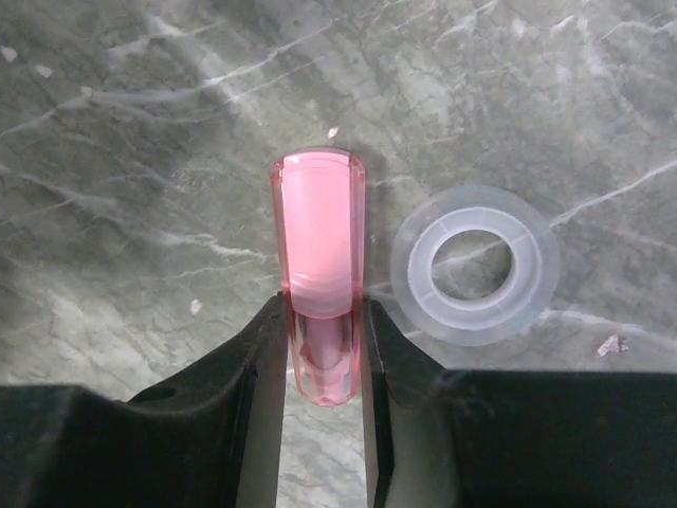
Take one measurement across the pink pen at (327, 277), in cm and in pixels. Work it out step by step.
Physical span ≈ 2.5 cm
Edges: (281, 277), (362, 277)
Span in the image = 362 - 281 = 81 px
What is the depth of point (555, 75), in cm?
12.6
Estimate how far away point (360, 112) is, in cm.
13.3
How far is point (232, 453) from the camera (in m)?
0.071
